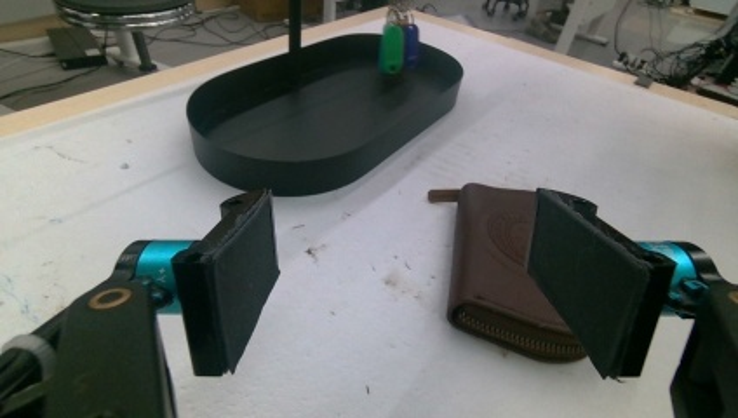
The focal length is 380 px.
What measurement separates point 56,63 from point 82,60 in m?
0.15

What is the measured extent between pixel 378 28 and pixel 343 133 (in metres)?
0.31

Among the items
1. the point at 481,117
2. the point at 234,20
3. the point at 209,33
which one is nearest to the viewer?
the point at 481,117

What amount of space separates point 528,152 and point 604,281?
0.29 metres

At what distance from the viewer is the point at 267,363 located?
6.93 inches

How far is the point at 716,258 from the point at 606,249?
10.74 inches

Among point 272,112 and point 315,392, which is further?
point 272,112

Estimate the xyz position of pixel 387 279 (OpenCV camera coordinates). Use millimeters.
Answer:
(10, 41, 219)

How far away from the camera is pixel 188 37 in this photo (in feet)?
6.73

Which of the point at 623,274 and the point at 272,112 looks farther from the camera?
the point at 272,112

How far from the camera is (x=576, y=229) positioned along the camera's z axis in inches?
3.40

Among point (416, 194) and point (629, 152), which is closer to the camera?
point (416, 194)

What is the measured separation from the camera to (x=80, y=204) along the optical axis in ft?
0.78

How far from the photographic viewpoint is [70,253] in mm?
210

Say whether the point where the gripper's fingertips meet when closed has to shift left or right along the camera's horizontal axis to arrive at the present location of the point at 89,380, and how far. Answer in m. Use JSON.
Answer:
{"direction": "left", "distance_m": 0.044}

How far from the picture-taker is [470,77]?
45.6cm

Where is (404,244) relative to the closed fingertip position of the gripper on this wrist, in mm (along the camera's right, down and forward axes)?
(13, 15, 128)

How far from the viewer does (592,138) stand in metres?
0.37

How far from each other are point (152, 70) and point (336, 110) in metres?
0.98

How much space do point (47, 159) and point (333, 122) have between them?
0.21 meters

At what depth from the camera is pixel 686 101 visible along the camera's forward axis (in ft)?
1.64

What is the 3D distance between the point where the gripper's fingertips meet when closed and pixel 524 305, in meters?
0.10

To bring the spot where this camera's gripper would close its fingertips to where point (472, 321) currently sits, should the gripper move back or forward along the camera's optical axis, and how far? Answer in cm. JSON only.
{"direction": "forward", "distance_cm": 7.5}

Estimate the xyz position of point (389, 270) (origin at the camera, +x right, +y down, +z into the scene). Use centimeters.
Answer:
(1.2, 3.6, 22.4)

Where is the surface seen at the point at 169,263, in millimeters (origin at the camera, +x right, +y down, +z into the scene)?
(-40, 11, 75)

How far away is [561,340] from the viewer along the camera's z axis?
17.8 cm

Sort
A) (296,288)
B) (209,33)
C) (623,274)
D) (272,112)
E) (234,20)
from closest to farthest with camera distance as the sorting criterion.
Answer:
(623,274) → (296,288) → (272,112) → (209,33) → (234,20)
